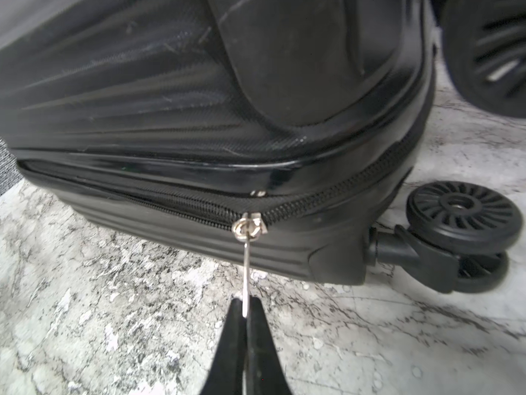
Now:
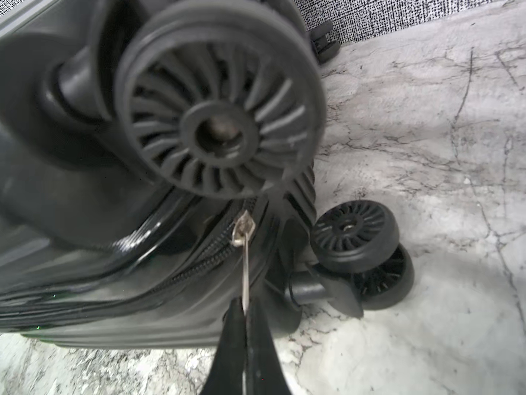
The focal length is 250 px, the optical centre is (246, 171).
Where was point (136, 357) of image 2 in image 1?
[183, 268]
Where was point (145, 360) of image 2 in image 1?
[195, 272]
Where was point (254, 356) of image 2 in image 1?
on the gripper
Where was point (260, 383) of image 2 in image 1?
on the gripper
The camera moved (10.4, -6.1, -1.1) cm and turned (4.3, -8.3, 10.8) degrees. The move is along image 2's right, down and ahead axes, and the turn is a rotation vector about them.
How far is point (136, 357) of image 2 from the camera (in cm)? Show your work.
Match in image 1: (183, 268)
Lens distortion: small, but non-square pixels can throw off triangulation
Depth by eye ≈ 25.5 cm
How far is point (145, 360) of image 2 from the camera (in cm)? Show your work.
Match in image 1: (195, 272)
Lens distortion: small, but non-square pixels can throw off triangulation
Depth by eye ≈ 24.6 cm
